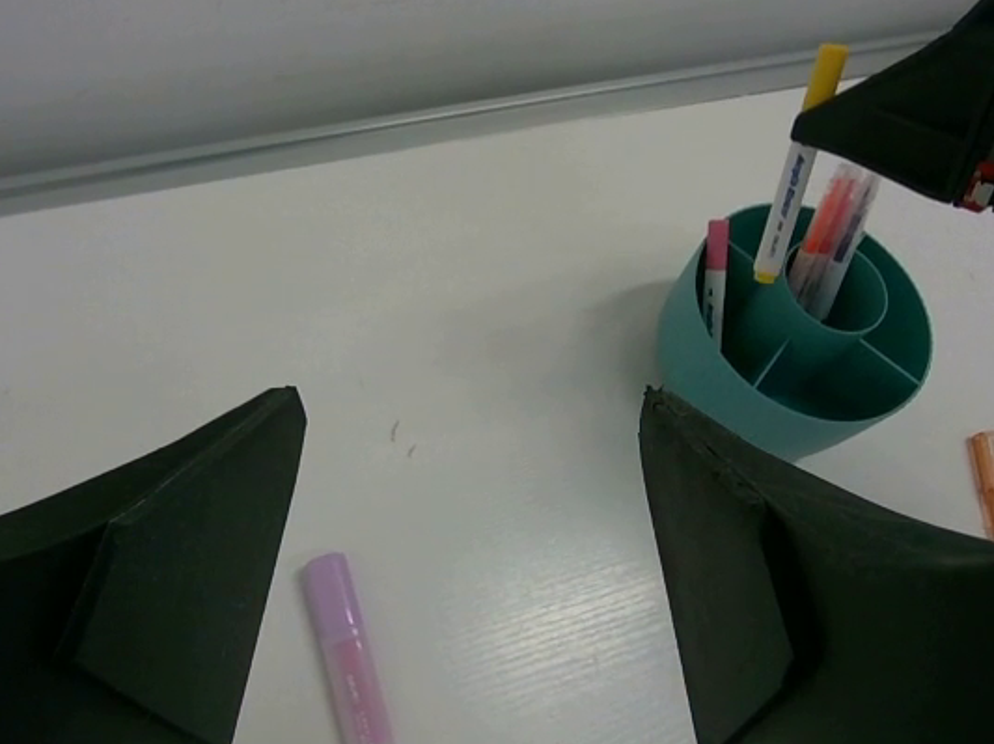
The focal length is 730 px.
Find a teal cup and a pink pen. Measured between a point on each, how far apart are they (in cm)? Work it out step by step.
Teal cup: at (795, 383), depth: about 45.3 cm
Pink pen: at (360, 709), depth: about 38.0 cm
Gap in the image plane: about 30.5 cm
Depth gap = 45.3 - 38.0 = 7.3 cm
Total distance = sqrt(gap in the image plane^2 + depth gap^2) = sqrt(30.5^2 + 7.3^2) = 31.4 cm
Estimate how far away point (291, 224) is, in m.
0.52
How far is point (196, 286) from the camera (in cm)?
48.4
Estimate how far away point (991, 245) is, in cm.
60.1
